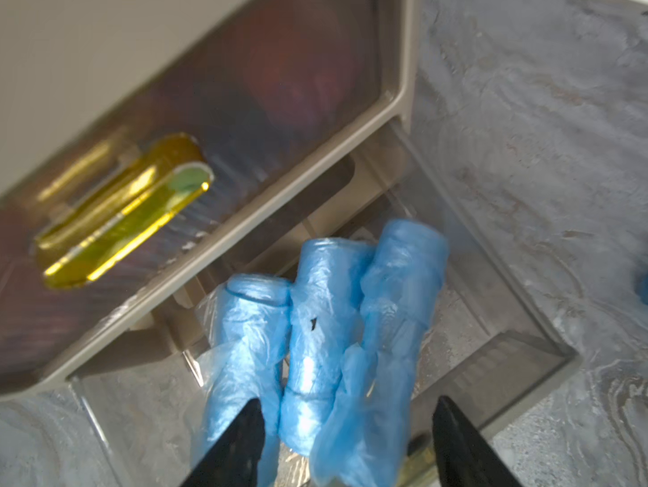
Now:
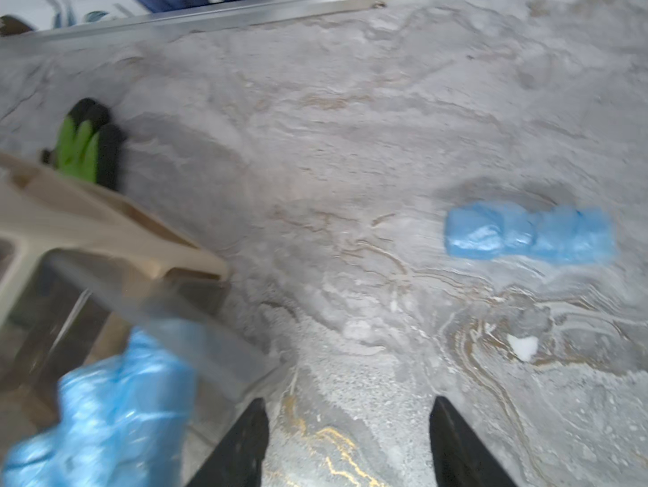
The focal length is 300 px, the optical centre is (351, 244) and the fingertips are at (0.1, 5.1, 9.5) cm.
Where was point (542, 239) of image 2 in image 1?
out of view
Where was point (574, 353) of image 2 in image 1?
out of view
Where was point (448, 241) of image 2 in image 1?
out of view
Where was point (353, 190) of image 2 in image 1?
[555, 191]
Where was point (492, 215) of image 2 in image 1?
out of view
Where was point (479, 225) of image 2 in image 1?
out of view
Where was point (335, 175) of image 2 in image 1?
[541, 168]
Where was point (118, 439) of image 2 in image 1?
[359, 324]
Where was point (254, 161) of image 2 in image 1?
[458, 114]
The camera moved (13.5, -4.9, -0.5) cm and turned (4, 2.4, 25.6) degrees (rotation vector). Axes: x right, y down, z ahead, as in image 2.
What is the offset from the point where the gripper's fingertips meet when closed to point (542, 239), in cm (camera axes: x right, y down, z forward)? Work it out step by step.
In image 1: out of view, so can't triangulate
Depth by eye: about 20.9 cm
Right of the camera = (x - centre x) * depth / focal length = (542 - 351) * 20.9 / 300 = 13.3 cm
Down from the camera = (y - centre y) * depth / focal length = (239 - 244) * 20.9 / 300 = -0.3 cm
Offset = (right, down, depth) - fingertips = (13.3, -0.3, 20.9) - (0.1, 5.1, 9.5) = (13.2, -5.4, 11.4) cm
Is that point where the fingertips would close? no
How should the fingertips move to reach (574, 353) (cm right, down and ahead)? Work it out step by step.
In image 1: out of view, so can't triangulate
Depth by eye: about 22.4 cm
Right of the camera: about 16.8 cm
Down from the camera: about 7.6 cm
Offset = (right, down, depth) - fingertips = (16.8, 7.6, 22.4) - (0.1, 5.1, 9.5) = (16.7, 2.5, 12.9) cm
Is that point where the fingertips would close? no
